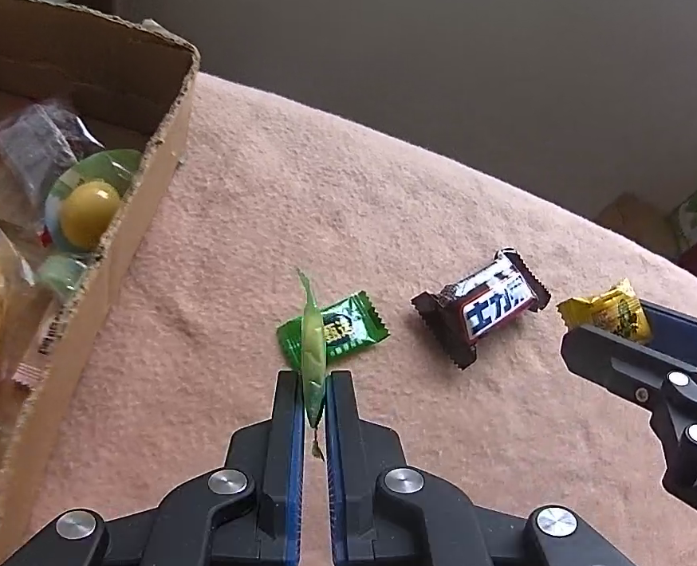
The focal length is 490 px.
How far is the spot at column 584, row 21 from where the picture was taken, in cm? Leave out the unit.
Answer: 57.5
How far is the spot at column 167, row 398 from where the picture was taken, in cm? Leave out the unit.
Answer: 17.9
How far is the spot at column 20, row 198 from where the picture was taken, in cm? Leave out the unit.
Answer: 18.3
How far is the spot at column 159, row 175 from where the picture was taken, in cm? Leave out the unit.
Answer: 18.1
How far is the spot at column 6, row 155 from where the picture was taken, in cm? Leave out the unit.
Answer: 16.4
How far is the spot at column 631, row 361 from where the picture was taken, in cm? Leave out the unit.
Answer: 14.0
